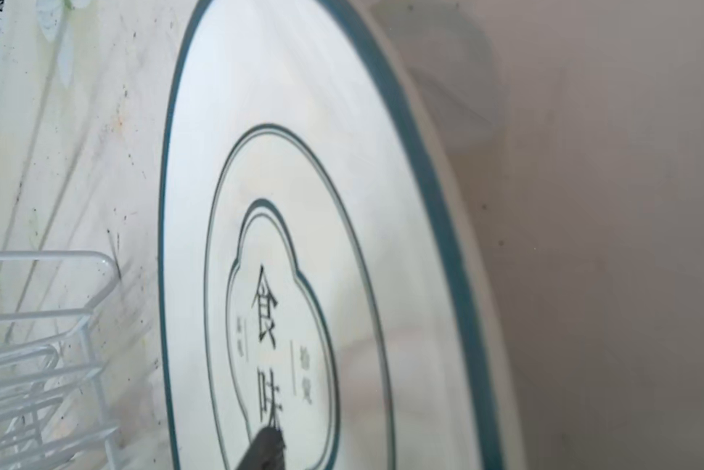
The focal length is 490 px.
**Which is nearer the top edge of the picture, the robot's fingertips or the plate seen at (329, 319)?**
the plate seen at (329, 319)

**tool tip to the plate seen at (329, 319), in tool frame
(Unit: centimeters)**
left: 0.7, up: 0.5, forward: 2.9

